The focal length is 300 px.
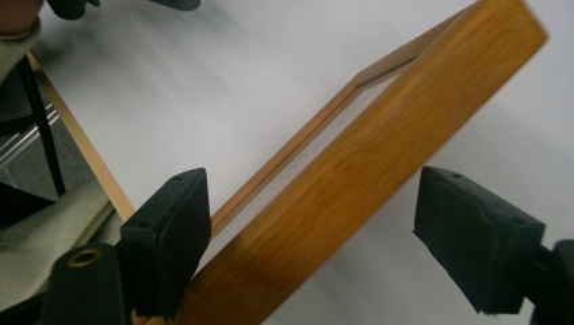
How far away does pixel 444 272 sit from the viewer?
0.555ft

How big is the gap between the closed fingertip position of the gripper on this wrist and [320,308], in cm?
10.6

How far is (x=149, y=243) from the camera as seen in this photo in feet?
0.204

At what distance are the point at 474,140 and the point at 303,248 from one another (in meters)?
0.159

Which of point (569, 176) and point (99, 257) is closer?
point (99, 257)

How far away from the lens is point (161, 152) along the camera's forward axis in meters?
0.225

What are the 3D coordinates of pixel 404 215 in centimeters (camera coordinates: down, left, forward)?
(3.3, -7.2, 18.1)

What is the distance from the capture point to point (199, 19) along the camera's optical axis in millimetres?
247

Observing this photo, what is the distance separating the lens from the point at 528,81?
0.604ft

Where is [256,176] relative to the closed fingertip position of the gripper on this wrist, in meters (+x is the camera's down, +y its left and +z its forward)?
(0.003, 0.030, 0.092)

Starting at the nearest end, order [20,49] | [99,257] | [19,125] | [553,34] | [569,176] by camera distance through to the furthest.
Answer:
[99,257] < [569,176] < [553,34] < [20,49] < [19,125]

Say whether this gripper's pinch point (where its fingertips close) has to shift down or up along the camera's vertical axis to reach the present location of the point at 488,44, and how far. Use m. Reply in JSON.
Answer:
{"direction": "up", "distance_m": 0.037}

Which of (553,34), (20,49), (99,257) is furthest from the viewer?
(20,49)

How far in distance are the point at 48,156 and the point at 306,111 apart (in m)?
0.362

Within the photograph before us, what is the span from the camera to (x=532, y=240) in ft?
0.206

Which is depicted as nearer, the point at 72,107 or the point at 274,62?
the point at 274,62

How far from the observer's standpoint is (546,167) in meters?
0.171

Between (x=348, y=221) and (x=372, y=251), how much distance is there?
0.116 meters

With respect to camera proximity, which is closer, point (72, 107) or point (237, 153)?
point (237, 153)

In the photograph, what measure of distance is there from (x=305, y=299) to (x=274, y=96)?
13.9 centimetres

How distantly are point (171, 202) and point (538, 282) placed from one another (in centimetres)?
8.6

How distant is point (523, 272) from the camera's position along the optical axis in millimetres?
65

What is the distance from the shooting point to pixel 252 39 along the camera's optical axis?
0.233m

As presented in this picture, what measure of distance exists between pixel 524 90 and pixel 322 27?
14.0cm

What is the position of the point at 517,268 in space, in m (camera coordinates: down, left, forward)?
(0.024, -0.051, 0.065)

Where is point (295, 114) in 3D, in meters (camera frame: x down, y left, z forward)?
(-0.034, -0.007, 0.211)

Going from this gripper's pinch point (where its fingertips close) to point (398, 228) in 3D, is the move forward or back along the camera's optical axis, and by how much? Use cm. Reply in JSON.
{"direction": "forward", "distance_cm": 6.7}
